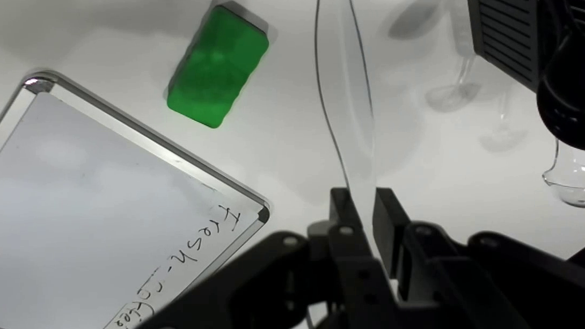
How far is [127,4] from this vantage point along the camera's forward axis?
0.334 meters

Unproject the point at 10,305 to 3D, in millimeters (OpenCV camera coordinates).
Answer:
(-357, 179, 493)

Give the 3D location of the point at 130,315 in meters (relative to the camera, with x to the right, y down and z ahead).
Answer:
(-0.226, 0.211, 0.544)

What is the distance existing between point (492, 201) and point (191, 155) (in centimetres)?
41.6

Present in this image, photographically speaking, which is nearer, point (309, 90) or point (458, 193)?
point (309, 90)

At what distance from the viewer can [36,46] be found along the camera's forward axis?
33.9 centimetres

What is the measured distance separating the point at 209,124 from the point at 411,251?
0.988ft

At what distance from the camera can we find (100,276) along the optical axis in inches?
19.42

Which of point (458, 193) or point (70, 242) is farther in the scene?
point (458, 193)

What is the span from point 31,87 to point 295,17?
0.246m

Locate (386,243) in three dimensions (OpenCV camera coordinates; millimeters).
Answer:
(35, 30, 147)

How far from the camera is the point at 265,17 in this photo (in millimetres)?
361

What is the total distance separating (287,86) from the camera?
0.401m

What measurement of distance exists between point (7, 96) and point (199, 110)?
0.171 meters

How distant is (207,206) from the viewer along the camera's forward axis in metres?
0.460

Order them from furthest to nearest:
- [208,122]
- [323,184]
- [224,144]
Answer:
[323,184]
[224,144]
[208,122]

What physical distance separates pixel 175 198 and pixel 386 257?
13.53 inches

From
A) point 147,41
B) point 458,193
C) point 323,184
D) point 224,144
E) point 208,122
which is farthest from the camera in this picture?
point 458,193

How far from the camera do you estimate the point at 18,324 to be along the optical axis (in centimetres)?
51.5

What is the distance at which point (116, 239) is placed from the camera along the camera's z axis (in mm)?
463

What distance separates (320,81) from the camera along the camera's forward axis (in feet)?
1.328

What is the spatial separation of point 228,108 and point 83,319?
14.82 inches

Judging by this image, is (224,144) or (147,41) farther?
(224,144)
